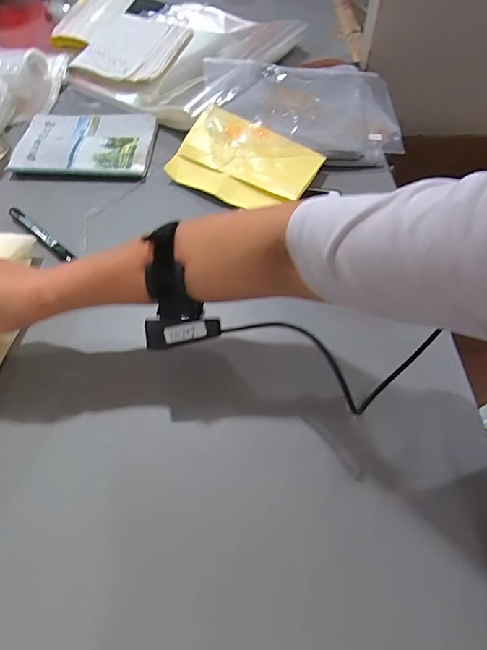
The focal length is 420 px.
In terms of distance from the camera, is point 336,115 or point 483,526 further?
point 336,115

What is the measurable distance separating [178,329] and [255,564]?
0.23 m

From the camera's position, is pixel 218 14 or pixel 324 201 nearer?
pixel 324 201

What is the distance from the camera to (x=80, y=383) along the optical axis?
446mm

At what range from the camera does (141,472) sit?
1.358 ft

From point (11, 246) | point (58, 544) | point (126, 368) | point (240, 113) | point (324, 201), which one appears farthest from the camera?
point (240, 113)

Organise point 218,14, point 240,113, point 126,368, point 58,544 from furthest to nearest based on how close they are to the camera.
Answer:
point 218,14, point 240,113, point 126,368, point 58,544

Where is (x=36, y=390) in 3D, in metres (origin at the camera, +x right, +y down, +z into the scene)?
(-0.223, 0.070, 0.446)

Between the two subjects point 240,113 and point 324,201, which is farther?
point 240,113

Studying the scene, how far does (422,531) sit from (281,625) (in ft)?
0.50

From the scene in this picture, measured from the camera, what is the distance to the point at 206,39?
77.1cm

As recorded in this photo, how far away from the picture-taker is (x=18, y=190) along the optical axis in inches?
23.39

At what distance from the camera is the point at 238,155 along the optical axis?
591mm

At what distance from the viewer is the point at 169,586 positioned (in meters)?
0.39

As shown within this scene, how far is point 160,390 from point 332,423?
0.18m

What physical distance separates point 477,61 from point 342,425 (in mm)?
878

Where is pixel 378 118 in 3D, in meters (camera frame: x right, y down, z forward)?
(0.206, -0.318, 0.641)

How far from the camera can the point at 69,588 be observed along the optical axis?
36.1 cm

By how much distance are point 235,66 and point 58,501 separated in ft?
2.17

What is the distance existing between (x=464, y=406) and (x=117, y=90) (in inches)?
27.69

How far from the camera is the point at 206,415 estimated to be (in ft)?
1.43

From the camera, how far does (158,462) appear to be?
42.1 centimetres

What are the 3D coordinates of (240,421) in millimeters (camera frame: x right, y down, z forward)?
(-4, 100, 437)
